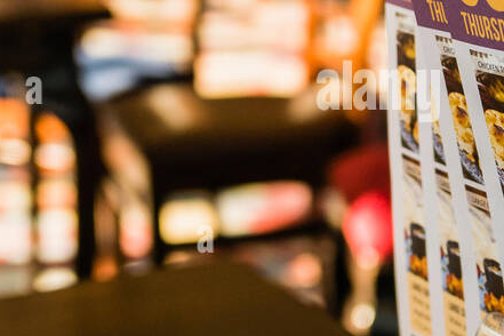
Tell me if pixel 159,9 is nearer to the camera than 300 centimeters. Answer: no
